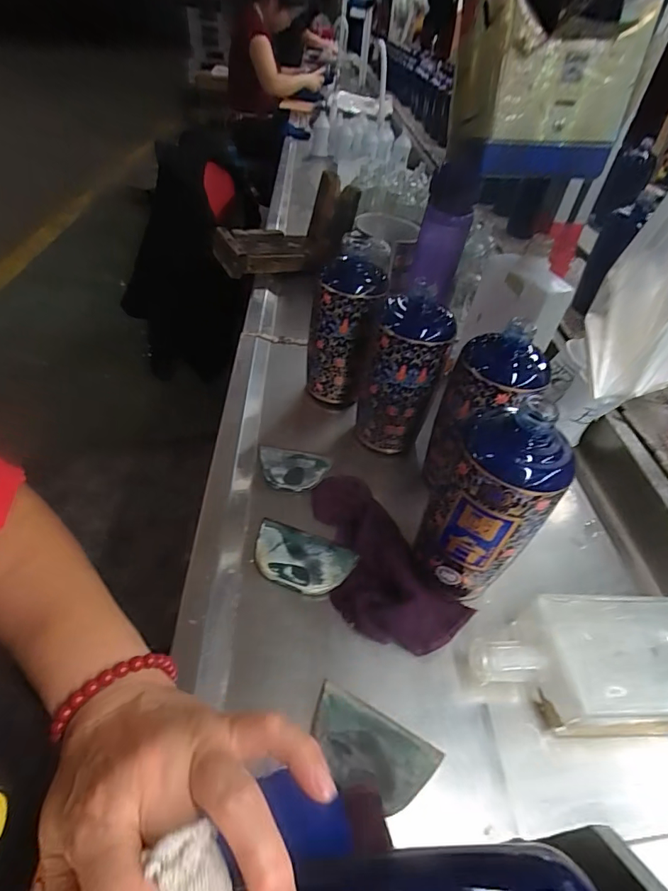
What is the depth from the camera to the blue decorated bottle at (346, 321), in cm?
53.0
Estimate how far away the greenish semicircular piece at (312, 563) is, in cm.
40.8
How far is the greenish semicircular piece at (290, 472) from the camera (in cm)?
48.4
